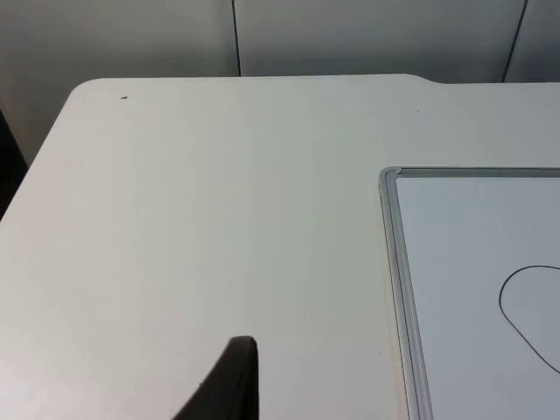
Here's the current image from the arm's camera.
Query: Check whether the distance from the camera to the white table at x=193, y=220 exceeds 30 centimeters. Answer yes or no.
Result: yes
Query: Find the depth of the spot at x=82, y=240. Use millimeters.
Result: about 545 millimeters
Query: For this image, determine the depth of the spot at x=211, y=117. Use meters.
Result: about 0.704 meters
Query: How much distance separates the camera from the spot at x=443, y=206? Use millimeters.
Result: about 561 millimeters
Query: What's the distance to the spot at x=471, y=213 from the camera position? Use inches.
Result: about 21.8 inches
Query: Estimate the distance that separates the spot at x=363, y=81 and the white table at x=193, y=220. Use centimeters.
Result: about 34.6 centimeters
